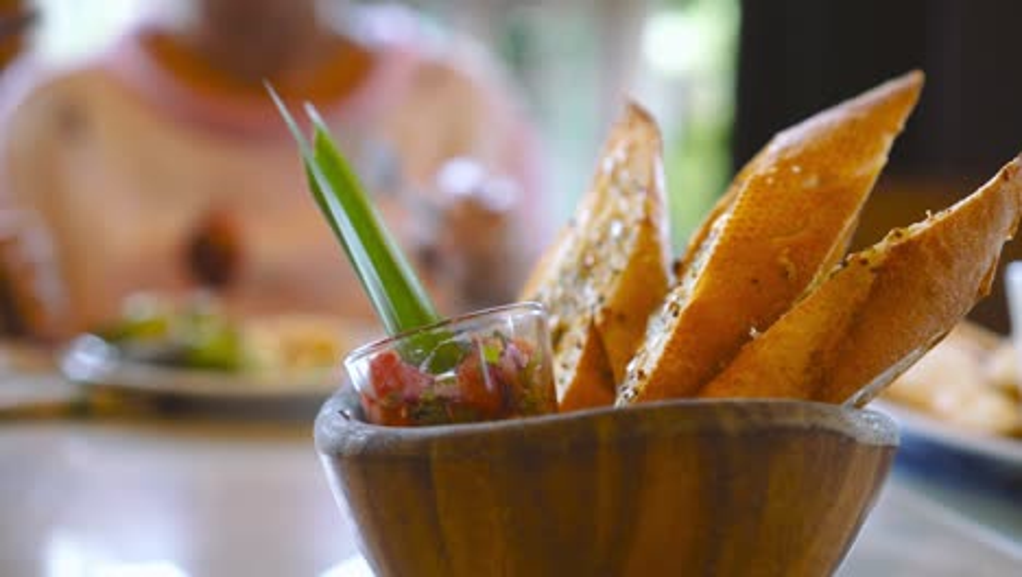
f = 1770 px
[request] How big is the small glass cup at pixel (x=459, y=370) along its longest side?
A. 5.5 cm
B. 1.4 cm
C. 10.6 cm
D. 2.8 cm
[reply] A.
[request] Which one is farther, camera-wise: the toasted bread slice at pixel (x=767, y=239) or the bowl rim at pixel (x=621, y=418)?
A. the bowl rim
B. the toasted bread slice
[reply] B.
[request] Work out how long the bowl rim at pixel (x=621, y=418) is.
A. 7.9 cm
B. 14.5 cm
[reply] B.
